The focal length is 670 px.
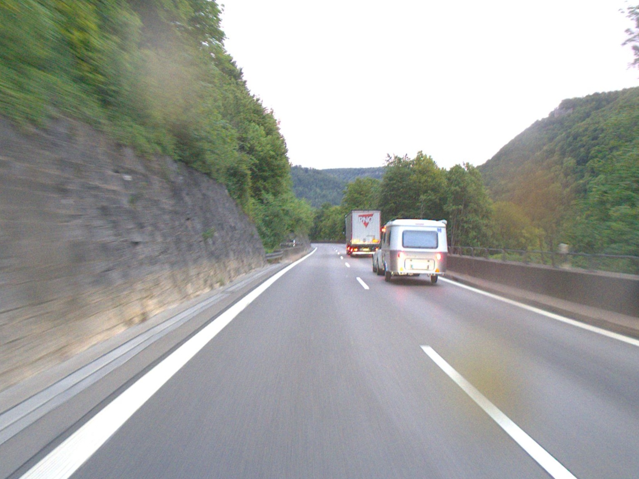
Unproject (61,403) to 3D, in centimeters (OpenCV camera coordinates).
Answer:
(-236, 143, 612)

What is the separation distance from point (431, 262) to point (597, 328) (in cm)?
1030

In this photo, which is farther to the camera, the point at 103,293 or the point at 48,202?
the point at 103,293

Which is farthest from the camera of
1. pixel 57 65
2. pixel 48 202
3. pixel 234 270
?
pixel 234 270

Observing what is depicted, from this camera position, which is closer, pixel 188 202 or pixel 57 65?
pixel 57 65

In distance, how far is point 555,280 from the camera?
1756 cm

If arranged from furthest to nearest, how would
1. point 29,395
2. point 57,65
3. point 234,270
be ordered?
point 234,270 > point 57,65 > point 29,395

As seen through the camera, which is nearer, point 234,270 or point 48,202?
point 48,202

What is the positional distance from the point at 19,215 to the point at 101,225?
10.3 feet

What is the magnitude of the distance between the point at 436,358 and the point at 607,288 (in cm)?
734

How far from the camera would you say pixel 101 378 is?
7202mm

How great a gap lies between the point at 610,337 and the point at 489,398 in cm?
553

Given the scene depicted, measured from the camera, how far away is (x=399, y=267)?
22.8m

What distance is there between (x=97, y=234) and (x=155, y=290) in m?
2.54

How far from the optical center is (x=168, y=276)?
1486 centimetres

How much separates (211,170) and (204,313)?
14.7 meters

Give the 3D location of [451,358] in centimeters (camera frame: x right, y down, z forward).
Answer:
(175, 151, 892)

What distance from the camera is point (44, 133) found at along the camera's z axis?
1022 centimetres

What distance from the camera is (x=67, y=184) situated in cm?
1047

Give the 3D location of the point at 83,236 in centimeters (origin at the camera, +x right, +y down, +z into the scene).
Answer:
(-365, -4, 1038)

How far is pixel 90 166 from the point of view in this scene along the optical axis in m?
12.0

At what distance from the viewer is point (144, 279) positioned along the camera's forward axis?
1289 cm

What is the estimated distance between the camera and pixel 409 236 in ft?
75.0
